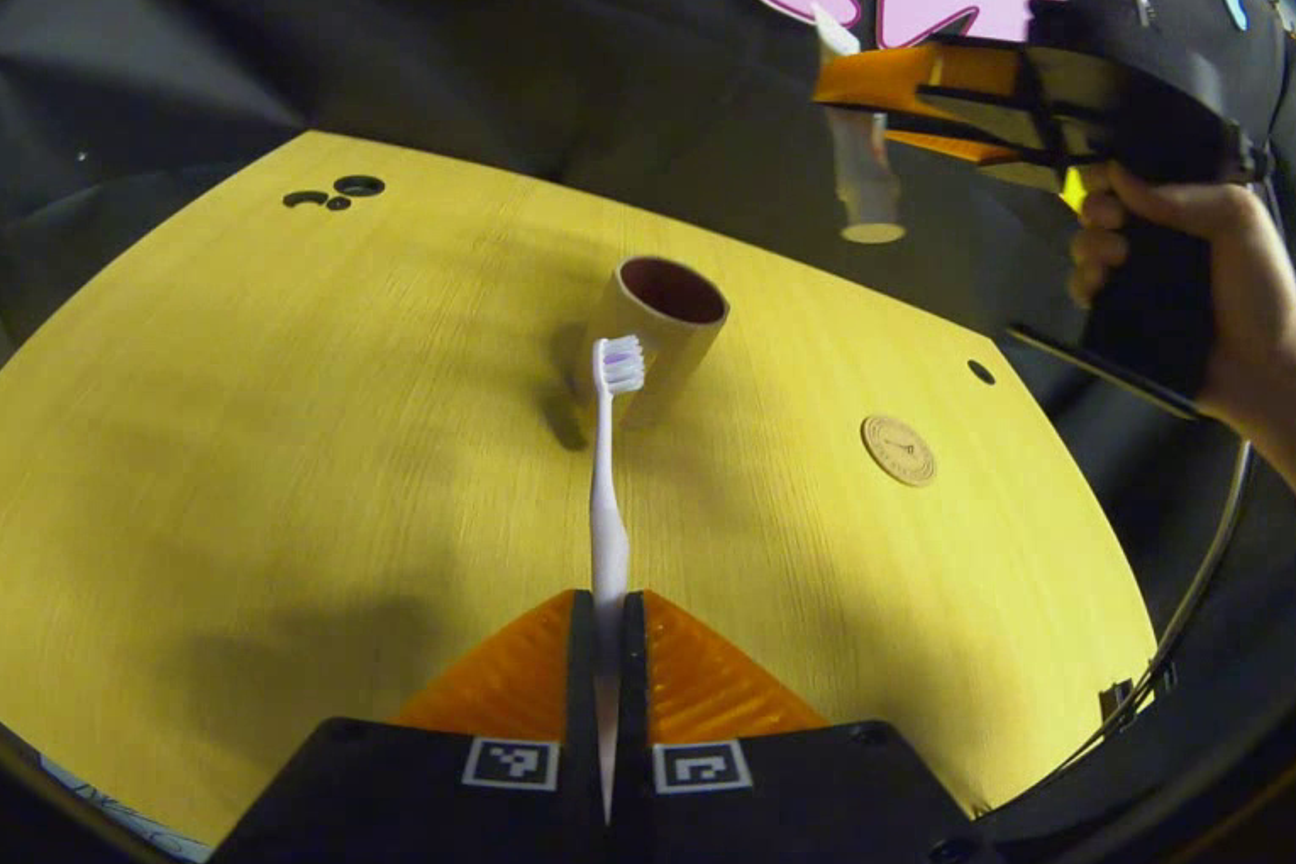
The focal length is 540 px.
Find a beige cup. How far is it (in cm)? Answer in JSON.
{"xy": [680, 302], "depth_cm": 36.3}
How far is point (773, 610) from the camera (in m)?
0.274
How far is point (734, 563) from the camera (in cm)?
29.4
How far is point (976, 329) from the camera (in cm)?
75.3
